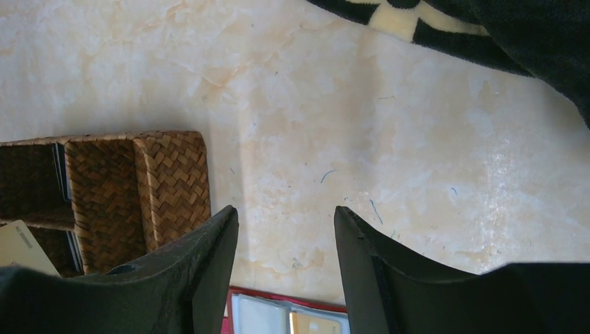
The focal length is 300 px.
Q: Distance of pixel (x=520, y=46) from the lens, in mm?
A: 173 mm
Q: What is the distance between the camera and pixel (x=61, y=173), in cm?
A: 41.7 cm
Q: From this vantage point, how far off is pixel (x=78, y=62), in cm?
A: 38.3 cm
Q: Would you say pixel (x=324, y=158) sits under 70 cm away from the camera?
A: yes
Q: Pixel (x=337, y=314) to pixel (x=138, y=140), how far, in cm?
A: 24.6 cm
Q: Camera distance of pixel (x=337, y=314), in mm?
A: 293 mm
